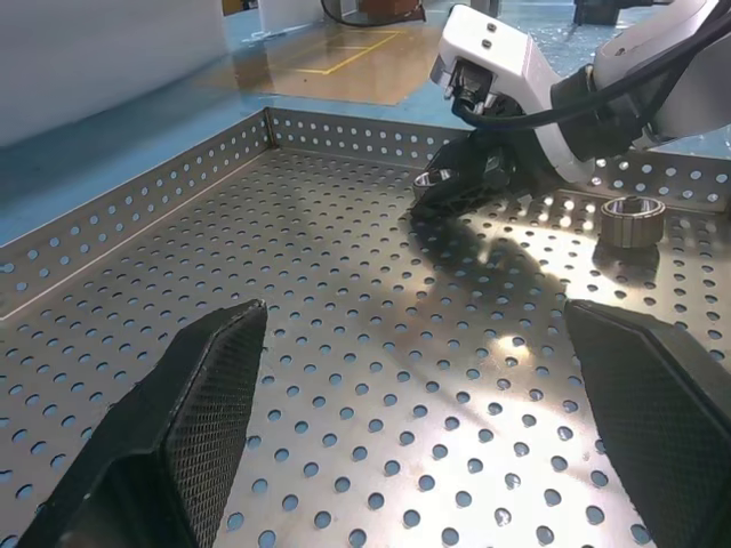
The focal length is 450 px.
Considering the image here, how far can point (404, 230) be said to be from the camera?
32.0 centimetres

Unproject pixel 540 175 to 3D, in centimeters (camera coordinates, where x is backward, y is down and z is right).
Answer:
(-26.9, -6.2, 10.5)

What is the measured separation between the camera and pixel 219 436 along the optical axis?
2.95 inches

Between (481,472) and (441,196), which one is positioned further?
(441,196)

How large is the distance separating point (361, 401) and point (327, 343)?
0.04m

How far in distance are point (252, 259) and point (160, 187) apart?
0.374ft

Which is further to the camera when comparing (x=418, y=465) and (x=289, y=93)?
(x=289, y=93)

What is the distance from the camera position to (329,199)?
0.36 m

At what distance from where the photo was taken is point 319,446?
19.1cm

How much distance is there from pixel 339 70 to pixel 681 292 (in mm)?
574

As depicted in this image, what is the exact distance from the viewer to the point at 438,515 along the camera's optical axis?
164 mm

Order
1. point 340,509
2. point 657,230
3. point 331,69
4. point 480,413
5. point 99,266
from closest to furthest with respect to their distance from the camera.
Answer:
1. point 340,509
2. point 480,413
3. point 657,230
4. point 99,266
5. point 331,69

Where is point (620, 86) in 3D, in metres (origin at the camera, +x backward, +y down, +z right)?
(-0.201, -0.087, 0.115)

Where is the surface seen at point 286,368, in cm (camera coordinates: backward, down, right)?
(-22.8, 4.6, -4.1)

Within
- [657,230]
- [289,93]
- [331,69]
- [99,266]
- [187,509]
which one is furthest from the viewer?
[331,69]

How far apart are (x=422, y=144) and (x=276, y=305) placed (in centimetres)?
20.0

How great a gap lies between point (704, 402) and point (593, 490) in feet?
0.41

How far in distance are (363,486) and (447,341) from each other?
87 mm

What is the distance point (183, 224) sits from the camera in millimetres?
351

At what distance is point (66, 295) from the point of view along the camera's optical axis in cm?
29.4

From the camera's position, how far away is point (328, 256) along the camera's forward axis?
0.30m

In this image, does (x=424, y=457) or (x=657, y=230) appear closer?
(x=424, y=457)

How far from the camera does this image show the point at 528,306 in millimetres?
250
